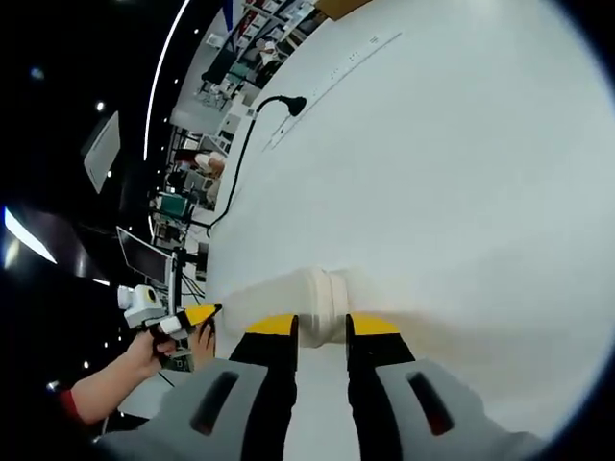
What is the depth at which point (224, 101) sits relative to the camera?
15.860 ft

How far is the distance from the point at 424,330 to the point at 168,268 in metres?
0.813

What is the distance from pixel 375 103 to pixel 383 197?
10.5 cm

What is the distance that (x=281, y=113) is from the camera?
379 mm

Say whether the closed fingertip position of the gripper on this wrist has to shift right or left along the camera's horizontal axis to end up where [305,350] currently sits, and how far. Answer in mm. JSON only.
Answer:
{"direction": "left", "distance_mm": 23}

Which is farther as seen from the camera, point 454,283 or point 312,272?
point 312,272

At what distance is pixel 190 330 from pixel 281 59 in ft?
15.169

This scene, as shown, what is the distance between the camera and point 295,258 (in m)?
0.208

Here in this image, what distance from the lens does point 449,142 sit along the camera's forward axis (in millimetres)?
107

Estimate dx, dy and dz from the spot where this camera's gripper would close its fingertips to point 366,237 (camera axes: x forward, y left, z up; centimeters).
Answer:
(1.8, -2.4, 4.5)

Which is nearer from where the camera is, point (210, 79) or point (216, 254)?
point (216, 254)

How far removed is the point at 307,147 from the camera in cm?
24.8

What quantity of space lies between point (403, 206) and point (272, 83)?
0.738 meters

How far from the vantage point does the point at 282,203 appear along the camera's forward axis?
26.2 centimetres

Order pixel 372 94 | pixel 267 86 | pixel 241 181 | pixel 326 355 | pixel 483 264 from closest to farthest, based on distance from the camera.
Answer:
pixel 483 264 < pixel 326 355 < pixel 372 94 < pixel 241 181 < pixel 267 86

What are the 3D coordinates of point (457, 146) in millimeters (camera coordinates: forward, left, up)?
(101, -90, 50)

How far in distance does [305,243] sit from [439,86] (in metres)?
0.193

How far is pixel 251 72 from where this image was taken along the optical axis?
3.248 meters

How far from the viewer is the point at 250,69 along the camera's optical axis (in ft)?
10.416

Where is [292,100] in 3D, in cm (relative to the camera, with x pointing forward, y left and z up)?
(28.6, 4.1, 20.2)

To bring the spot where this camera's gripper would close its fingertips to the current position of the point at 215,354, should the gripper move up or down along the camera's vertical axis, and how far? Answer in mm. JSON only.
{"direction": "down", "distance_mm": 268}

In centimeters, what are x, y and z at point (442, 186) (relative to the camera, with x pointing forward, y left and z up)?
(10.7, -7.7, 2.3)

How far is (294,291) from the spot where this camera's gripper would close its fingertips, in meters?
0.029

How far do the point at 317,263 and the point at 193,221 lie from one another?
1.906 metres

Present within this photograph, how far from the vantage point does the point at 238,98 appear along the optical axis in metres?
3.114

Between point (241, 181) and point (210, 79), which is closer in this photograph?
point (241, 181)

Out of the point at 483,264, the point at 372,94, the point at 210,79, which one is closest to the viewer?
the point at 483,264
